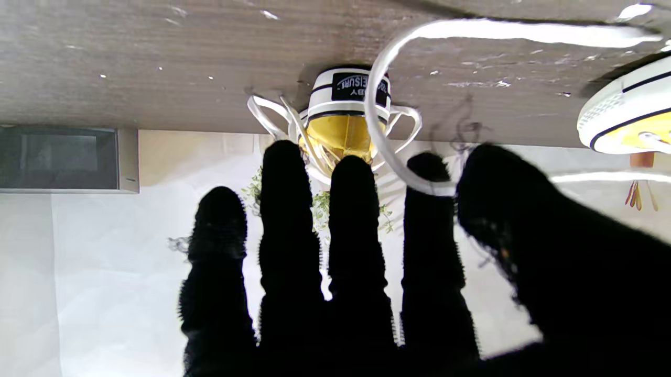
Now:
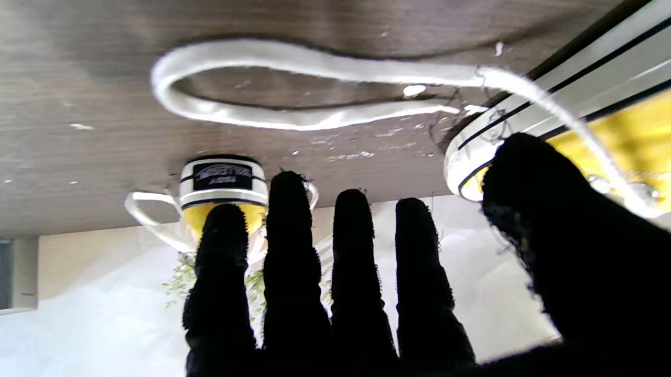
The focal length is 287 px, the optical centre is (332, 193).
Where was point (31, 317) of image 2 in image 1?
[133, 199]
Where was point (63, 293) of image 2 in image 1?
[159, 183]
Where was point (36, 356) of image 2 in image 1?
[139, 231]
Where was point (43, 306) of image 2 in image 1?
[143, 191]
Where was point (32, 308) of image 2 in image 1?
[135, 192]
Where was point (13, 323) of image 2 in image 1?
[120, 202]
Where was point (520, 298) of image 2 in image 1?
hidden
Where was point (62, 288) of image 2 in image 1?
[159, 179]
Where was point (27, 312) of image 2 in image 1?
[131, 195]
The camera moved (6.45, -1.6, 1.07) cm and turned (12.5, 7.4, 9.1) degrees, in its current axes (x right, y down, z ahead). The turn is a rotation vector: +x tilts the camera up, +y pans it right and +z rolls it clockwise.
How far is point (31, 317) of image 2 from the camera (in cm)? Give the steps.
Same point in image 1: (133, 199)
Lens distortion: too large to triangulate
Depth by eye ~ 44.3 cm
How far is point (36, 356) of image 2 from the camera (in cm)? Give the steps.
Same point in image 1: (139, 231)
Lens distortion: too large to triangulate
Depth by eye ~ 42.9 cm
